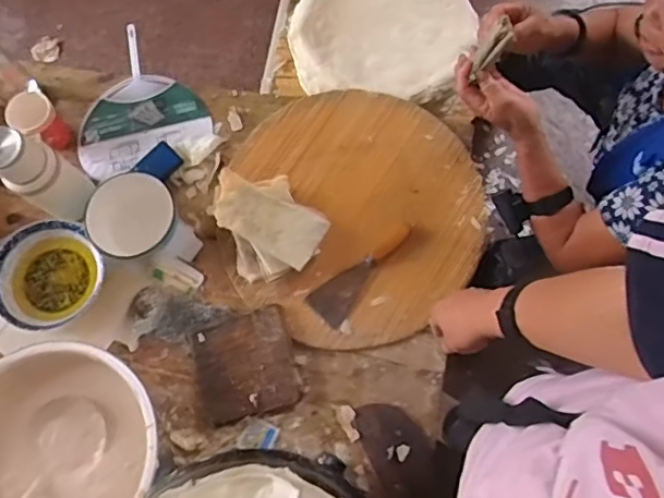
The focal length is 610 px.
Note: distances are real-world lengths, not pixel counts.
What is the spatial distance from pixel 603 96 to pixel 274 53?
71.2 cm

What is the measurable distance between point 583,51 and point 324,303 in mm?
615

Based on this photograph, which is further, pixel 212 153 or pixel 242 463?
pixel 212 153

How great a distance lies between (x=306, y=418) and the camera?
947 mm

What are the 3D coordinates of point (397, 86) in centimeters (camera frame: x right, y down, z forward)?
(13.3, -33.0, 122.2)

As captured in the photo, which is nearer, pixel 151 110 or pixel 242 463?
pixel 242 463

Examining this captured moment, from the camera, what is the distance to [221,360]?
968 mm

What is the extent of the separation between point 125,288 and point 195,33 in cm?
99.2

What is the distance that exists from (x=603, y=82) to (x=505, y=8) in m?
0.325

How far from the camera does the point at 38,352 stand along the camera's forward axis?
2.971ft

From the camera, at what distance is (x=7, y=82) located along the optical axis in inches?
41.31

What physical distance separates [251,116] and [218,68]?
75.2 centimetres

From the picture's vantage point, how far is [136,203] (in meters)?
1.010

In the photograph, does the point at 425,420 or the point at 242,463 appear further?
the point at 425,420

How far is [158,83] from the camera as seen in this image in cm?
113.0

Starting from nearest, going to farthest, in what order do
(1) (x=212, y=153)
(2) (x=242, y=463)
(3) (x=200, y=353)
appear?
1. (2) (x=242, y=463)
2. (3) (x=200, y=353)
3. (1) (x=212, y=153)

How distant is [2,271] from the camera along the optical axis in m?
0.997

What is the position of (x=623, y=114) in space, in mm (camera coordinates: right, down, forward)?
(491, -227, 1009)

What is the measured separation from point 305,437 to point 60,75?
0.784m

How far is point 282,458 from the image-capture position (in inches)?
31.56

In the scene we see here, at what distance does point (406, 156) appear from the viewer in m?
1.036

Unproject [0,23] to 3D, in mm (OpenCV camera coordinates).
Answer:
(-987, -675, 1820)

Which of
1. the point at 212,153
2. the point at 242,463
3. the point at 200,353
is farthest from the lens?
the point at 212,153
